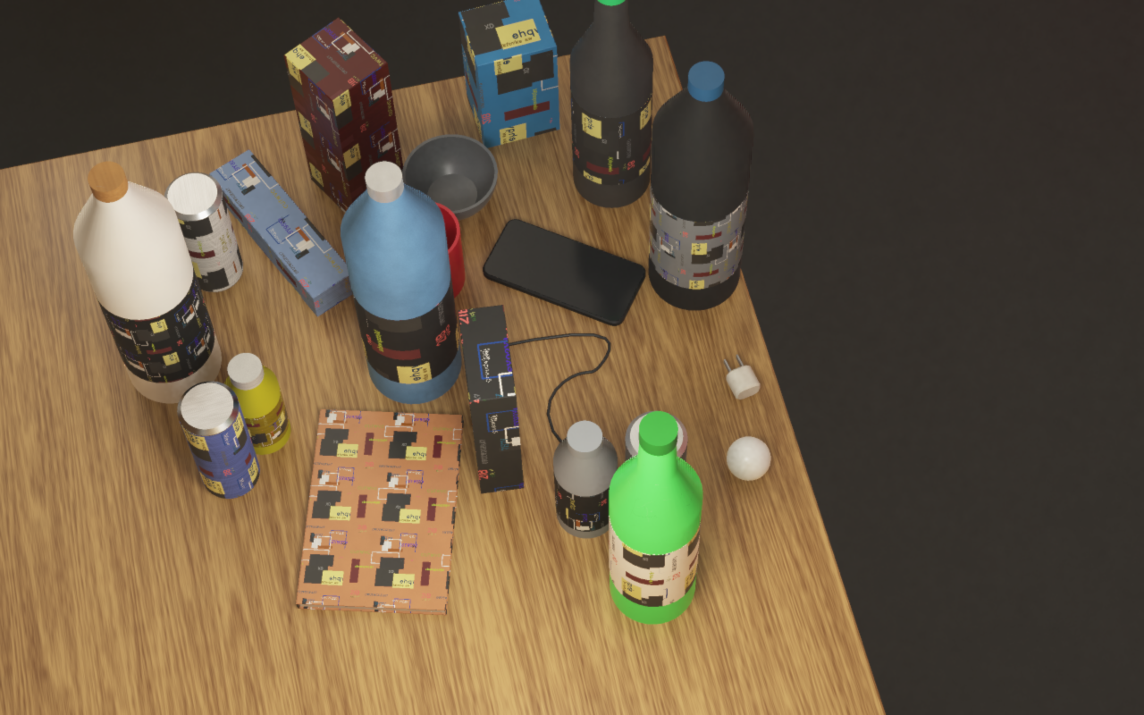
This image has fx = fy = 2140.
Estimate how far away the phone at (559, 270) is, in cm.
209.7
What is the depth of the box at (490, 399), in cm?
177.6
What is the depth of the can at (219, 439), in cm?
182.4
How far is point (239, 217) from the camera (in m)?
2.07
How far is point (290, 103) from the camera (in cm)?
323.5
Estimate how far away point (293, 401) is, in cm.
198.5
